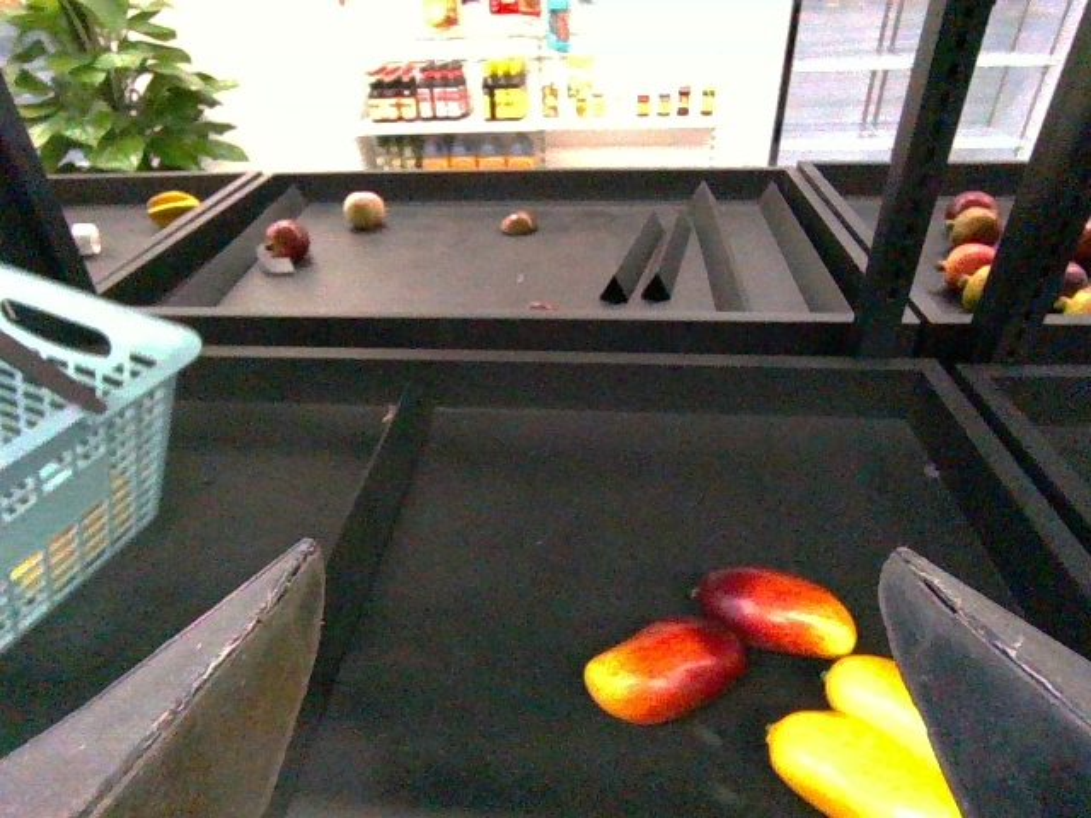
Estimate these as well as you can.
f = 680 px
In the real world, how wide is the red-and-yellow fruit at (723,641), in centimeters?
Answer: Best guess: 6.6 cm.
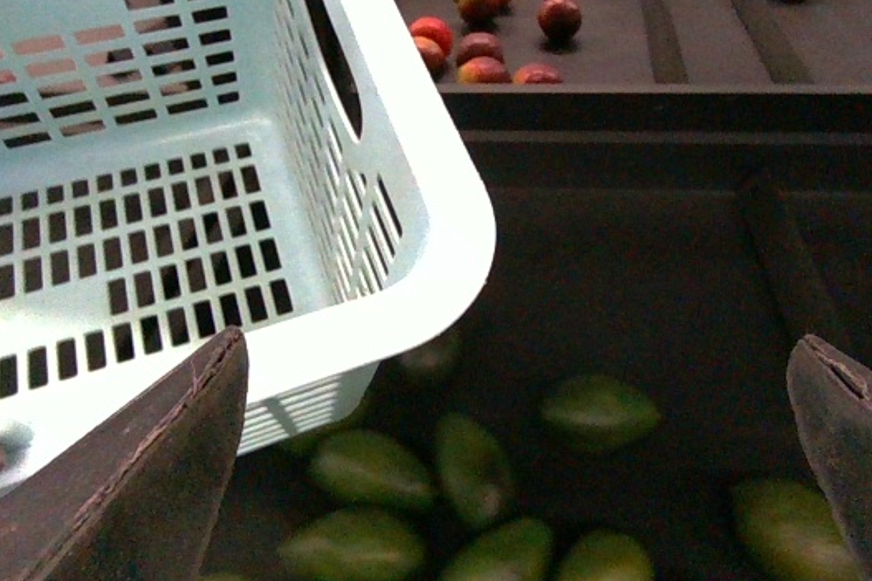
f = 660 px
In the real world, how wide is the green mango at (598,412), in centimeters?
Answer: Best guess: 6.3 cm.
